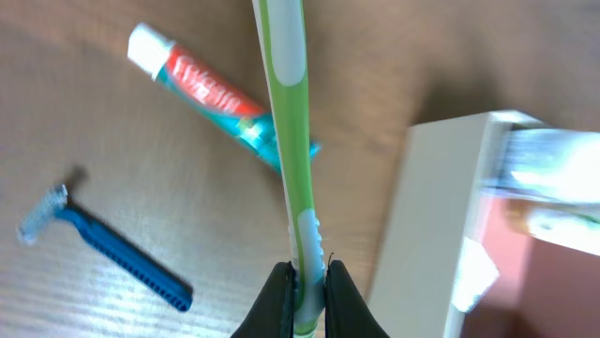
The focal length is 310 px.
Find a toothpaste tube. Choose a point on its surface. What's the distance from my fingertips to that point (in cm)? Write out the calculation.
Where the fingertips would meet: at (299, 277), depth: about 9.5 cm
Toothpaste tube: at (155, 52), depth: about 19.2 cm
Ahead = object depth - fingertip depth = 19.2 - 9.5 = 9.7 cm
Right of the fingertips: about -9.2 cm
Down from the fingertips: about -10.8 cm
Distance = sqrt(ahead^2 + right^2 + down^2) = sqrt(9.7^2 + (-9.2)^2 + (-10.8)^2) = 17.2 cm
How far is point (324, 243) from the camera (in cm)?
25.3
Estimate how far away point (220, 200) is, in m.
0.225
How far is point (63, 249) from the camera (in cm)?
19.4
